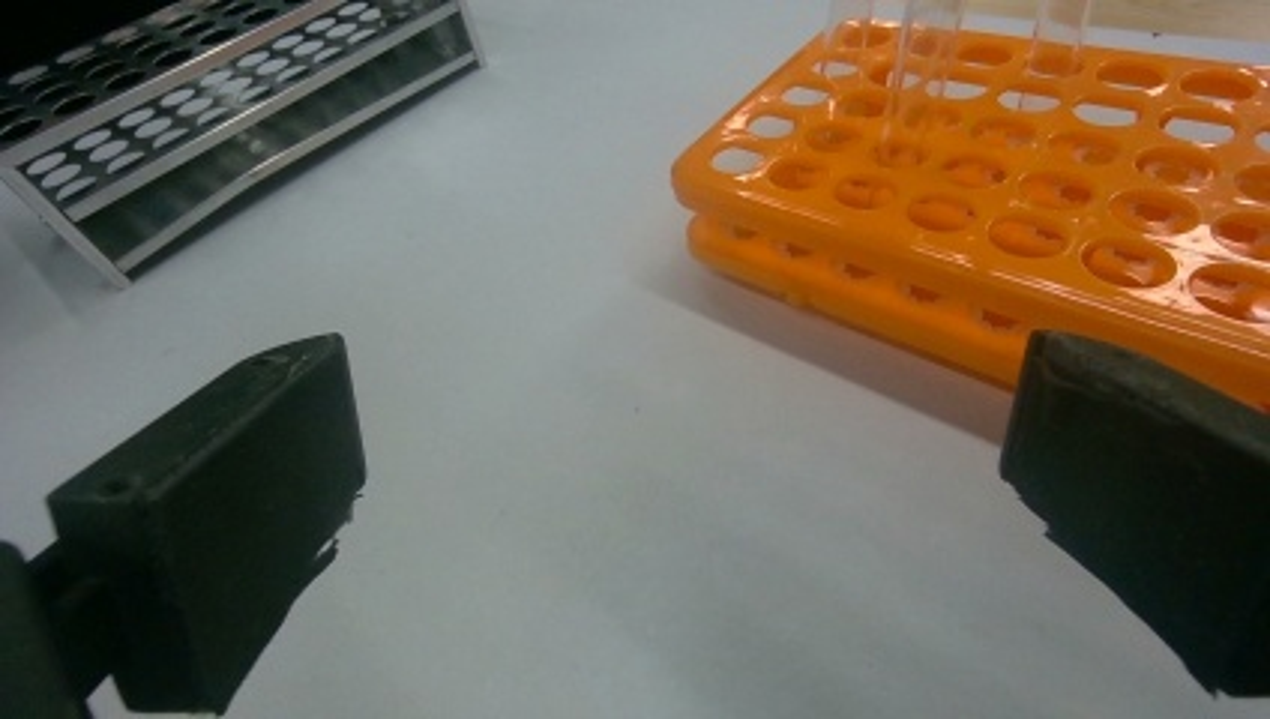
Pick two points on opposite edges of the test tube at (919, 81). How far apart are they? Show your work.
Real span ~ 1.7 cm
Opposite edges: (891, 74), (941, 87)
Span in the image = sqrt((941 - 891)**2 + (87 - 74)**2) = 52 px
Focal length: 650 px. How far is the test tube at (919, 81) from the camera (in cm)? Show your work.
Depth = focal length * real span / span in the image = 650 * 1.7 / 52 = 21.2 cm
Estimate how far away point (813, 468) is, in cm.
18.7
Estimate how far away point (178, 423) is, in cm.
6.4
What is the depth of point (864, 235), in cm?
18.3
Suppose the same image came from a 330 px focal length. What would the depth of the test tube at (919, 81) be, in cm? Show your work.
Depth = focal length * real span / span in the image = 330 * 1.7 / 52 = 10.8 cm
